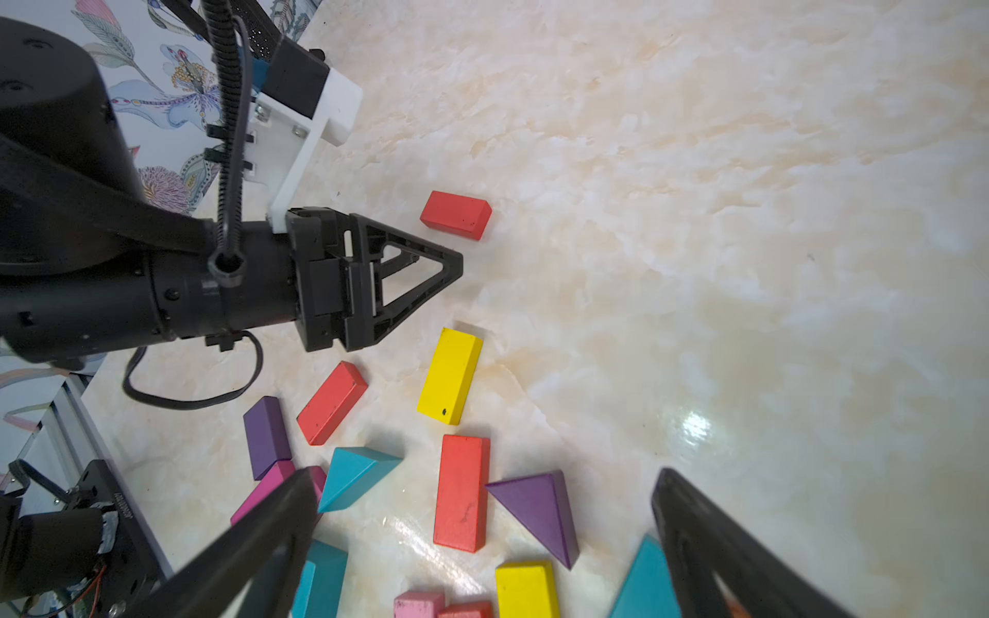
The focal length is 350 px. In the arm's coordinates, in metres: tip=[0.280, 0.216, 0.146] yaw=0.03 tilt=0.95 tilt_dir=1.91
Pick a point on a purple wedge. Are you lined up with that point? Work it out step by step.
Purple wedge: pixel (540, 508)
Spot straight below the gripper: (573, 478)
Offset right in the image ≈ -0.014 m
Offset up in the image ≈ -0.014 m
Image right, in the arm's axes = (cos(yaw), sin(yaw)) = (cos(0.03), sin(0.03)) = (1.000, 0.030)
Image up, in the arm's axes = (-sin(yaw), cos(yaw)) = (-0.030, 1.000)
Move = offset right × image right + offset up × image up = -0.014 × (1.000, 0.030) + (-0.014) × (-0.030, 1.000) = (-0.014, -0.014) m
New position = tip + move = (0.280, 0.216) + (-0.014, -0.014) = (0.266, 0.202) m
Length of the move = √((-0.014)² + (-0.014)²) = 0.01980 m
Lined up (within 0.02 m)? 0.01980 < 0.02, so yes
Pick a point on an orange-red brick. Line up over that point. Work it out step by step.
Orange-red brick: pixel (463, 493)
Spot straight below the gripper: (573, 478)
Offset right in the image ≈ -0.066 m
Offset up in the image ≈ -0.009 m
Image right, in the arm's axes = (cos(yaw), sin(yaw)) = (cos(0.03), sin(0.03)) = (1.000, 0.030)
Image up, in the arm's axes = (-sin(yaw), cos(yaw)) = (-0.030, 1.000)
Move = offset right × image right + offset up × image up = -0.066 × (1.000, 0.030) + (-0.009) × (-0.030, 1.000) = (-0.066, -0.011) m
New position = tip + move = (0.280, 0.216) + (-0.066, -0.011) = (0.214, 0.205) m
Length of the move = √((-0.066)² + (-0.011)²) = 0.067 m
Lined up to begin with (within 0.02 m)? 0.067 ≥ 0.02, so no
